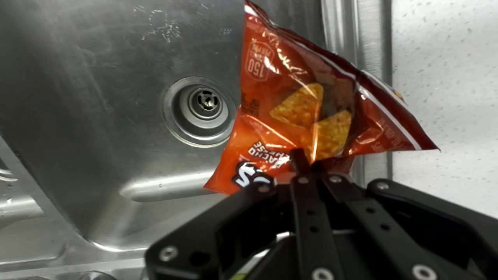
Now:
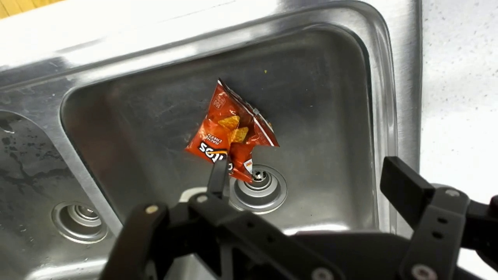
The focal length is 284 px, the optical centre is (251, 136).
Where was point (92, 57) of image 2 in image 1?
out of view
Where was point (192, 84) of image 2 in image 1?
out of view
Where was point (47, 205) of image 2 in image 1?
out of view
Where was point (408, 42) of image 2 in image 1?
out of view
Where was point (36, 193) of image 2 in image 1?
out of view
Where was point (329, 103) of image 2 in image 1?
out of view
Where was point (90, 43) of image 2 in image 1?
out of view
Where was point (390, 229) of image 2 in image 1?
hidden
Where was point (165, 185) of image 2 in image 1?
[84, 100]
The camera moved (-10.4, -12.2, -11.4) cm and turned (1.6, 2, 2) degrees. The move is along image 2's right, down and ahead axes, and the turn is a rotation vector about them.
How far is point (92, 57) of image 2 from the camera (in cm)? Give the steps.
Match in image 1: out of view, so can't triangulate
Depth by eye ~ 29.2 cm
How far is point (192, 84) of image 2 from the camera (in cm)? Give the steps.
Match in image 1: out of view, so can't triangulate
Depth by eye ~ 43.7 cm
